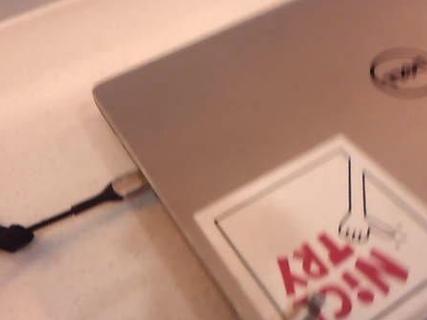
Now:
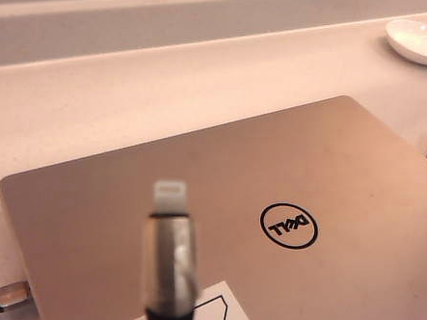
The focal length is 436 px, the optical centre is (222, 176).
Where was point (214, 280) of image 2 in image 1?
[329, 134]
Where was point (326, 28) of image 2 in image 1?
out of view
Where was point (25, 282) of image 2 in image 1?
[137, 171]
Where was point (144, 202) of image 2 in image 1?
[237, 80]
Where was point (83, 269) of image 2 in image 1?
[190, 147]
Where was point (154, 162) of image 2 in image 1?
[239, 42]
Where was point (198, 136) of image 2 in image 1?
[280, 9]
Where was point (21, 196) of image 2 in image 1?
[116, 96]
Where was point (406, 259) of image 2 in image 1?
out of view
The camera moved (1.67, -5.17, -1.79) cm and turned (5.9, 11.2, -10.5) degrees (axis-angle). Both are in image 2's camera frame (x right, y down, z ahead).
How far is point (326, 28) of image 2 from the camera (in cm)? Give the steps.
In image 1: out of view, so can't triangulate
Depth ≈ 59.2 cm
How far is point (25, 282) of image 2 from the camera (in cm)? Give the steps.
In image 1: (137, 171)
Lens distortion: small
With the camera's turn undone = (137, 171) rotated by (-5.9, -11.2, 10.5) degrees = (42, 192)
Shift in y = 192 - 282 = -90 px
Pixels from centre = 192 - 176 = 16 px
Depth = (focal length × move down - pixels from centre × move ahead) / shift = (436 × (-5.17) - 16 × (-1.79)) / (-90) = (-2254.12 - (-28.64)) / (-90) = -2225.48 / (-90) = 24.7 cm
